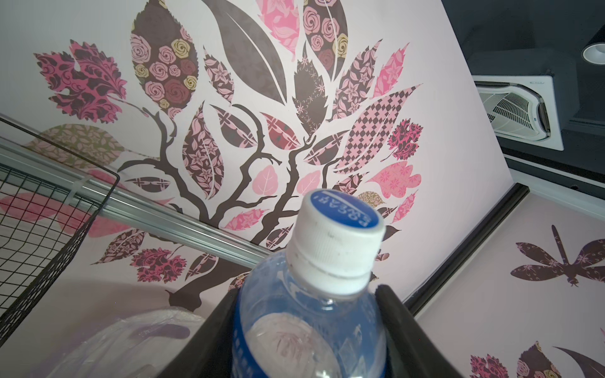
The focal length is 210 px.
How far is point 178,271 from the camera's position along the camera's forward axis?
15.91 inches

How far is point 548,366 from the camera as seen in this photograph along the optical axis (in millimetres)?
471

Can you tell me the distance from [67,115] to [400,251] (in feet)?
2.31

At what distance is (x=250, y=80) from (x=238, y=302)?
29.6 centimetres

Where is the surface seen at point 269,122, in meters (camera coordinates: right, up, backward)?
(-0.059, 0.088, -0.340)

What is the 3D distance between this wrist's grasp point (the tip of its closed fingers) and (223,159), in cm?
29.3

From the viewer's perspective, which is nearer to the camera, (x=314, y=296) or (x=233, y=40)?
(x=314, y=296)

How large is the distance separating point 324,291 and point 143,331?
0.40m

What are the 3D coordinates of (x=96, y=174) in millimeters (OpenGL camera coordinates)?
(-293, 8, -294)

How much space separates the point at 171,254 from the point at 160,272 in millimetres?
41

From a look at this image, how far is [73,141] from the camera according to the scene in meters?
0.27

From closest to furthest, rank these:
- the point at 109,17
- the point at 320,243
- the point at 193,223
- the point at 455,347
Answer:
the point at 320,243 → the point at 109,17 → the point at 193,223 → the point at 455,347

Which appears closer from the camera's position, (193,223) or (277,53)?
(277,53)

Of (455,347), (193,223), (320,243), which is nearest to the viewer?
(320,243)

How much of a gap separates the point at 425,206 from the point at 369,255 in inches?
22.29

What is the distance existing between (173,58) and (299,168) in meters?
0.23

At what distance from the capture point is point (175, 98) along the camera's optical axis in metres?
0.29

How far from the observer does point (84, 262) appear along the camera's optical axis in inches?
13.35

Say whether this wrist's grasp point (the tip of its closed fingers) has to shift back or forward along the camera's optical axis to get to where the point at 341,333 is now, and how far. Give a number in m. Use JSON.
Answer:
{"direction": "back", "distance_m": 0.028}

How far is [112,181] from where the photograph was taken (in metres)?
0.30

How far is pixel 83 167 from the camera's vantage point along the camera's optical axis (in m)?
0.29

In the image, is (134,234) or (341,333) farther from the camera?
(134,234)

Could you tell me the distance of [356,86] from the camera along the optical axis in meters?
0.36

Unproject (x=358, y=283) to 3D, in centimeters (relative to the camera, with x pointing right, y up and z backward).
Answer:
(1.7, -3.2, -7.1)

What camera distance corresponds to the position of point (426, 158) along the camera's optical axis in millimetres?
482

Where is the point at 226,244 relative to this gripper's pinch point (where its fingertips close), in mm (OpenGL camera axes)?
(-138, -54, -276)

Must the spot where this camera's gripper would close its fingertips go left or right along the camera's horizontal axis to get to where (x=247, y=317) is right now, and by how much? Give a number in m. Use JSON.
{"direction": "left", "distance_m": 0.019}
